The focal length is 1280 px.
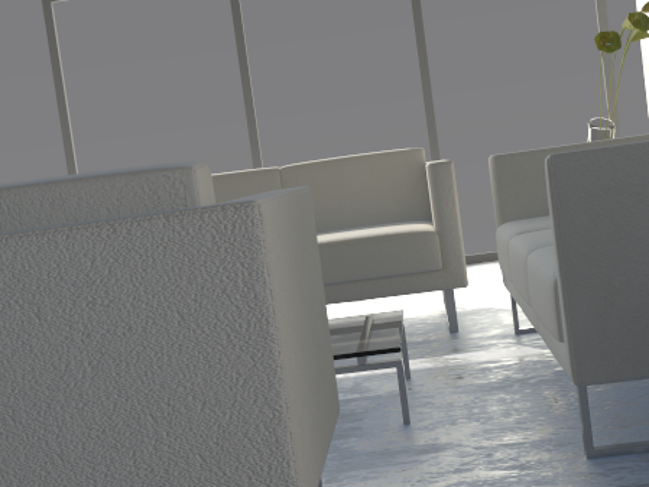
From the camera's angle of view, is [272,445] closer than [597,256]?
Yes

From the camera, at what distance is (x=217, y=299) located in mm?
1640

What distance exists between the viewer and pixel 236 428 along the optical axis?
1.65 m

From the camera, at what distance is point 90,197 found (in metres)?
1.71

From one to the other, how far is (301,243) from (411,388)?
147cm

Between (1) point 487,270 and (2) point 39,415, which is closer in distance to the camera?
(2) point 39,415

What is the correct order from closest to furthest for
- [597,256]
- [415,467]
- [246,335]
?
[246,335] → [597,256] → [415,467]

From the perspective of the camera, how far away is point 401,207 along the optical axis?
16.4ft

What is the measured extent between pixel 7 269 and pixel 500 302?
3.63 meters

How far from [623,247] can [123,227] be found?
110 centimetres

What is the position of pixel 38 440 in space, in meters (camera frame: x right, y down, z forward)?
(-0.38, 0.26, 1.67)

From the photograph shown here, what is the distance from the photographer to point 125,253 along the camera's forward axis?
1644mm

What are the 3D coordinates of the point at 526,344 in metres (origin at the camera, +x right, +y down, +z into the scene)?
(0.63, 0.31, 3.97)

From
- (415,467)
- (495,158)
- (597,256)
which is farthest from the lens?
(495,158)

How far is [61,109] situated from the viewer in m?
7.05

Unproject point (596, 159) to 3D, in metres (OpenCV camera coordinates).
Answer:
(0.50, -0.15, 2.38)

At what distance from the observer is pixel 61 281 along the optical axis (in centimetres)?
165

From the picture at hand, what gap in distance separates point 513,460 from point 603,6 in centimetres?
472

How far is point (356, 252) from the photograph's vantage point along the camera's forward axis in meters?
4.42

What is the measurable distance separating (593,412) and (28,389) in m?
1.57

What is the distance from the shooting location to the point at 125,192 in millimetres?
1706

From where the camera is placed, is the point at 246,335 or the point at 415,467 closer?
the point at 246,335

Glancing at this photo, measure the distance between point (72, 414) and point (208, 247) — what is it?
0.93 feet
